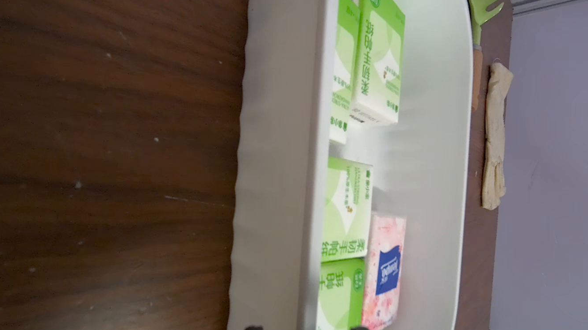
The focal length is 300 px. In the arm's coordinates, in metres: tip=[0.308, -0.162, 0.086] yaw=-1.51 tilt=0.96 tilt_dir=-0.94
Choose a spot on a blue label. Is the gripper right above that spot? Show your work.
Blue label: pixel (389, 258)
Spot straight below the gripper: (302, 322)
Error right in the picture ≈ 0.121 m
Error up in the picture ≈ -0.015 m (measured in the arm's xy plane; from this camera angle, the point appears above the landing spot)
Picture right, in the arm's axes = (cos(yaw), sin(yaw)) = (cos(-1.51), sin(-1.51)) = (0.061, -0.998)
Picture up, in the arm's axes = (-sin(yaw), cos(yaw)) = (0.998, 0.061)
Move = error right · picture right + error up · picture up = 0.121 · (0.061, -0.998) + (-0.015) · (0.998, 0.061) = (-0.008, -0.122) m
Target = tip + move = (0.308, -0.162) + (-0.008, -0.122) = (0.300, -0.284) m
Length of the move = √((-0.008)² + (-0.122)²) = 0.122 m
Lined up (within 0.02 m)? 0.122 ≥ 0.02, so no
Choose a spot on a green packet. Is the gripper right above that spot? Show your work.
Green packet: pixel (342, 275)
Spot straight below the gripper: (302, 322)
Error right in the picture ≈ 0.063 m
Error up in the picture ≈ -0.009 m (measured in the arm's xy plane; from this camera angle, the point appears above the landing spot)
Picture right, in the arm's axes = (cos(yaw), sin(yaw)) = (cos(-1.51), sin(-1.51)) = (0.061, -0.998)
Picture up, in the arm's axes = (-sin(yaw), cos(yaw)) = (0.998, 0.061)
Move = error right · picture right + error up · picture up = 0.063 · (0.061, -0.998) + (-0.009) · (0.998, 0.061) = (-0.005, -0.063) m
Target = tip + move = (0.308, -0.162) + (-0.005, -0.063) = (0.303, -0.225) m
Length of the move = √((-0.005)² + (-0.063)²) = 0.063 m
Lined up (within 0.02 m)? 0.063 ≥ 0.02, so no
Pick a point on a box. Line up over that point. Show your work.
Box: pixel (347, 176)
Spot straight below the gripper: (302, 322)
Error right in the picture ≈ 0.067 m
Error up in the picture ≈ 0.042 m
Picture right, in the arm's axes = (cos(yaw), sin(yaw)) = (cos(-1.51), sin(-1.51)) = (0.061, -0.998)
Picture up, in the arm's axes = (-sin(yaw), cos(yaw)) = (0.998, 0.061)
Move = error right · picture right + error up · picture up = 0.067 · (0.061, -0.998) + 0.042 · (0.998, 0.061) = (0.046, -0.064) m
Target = tip + move = (0.308, -0.162) + (0.046, -0.064) = (0.354, -0.226) m
Length of the move = √(0.046² + (-0.064)²) = 0.079 m
Already lined up (within 0.02 m)? 0.079 ≥ 0.02, so no
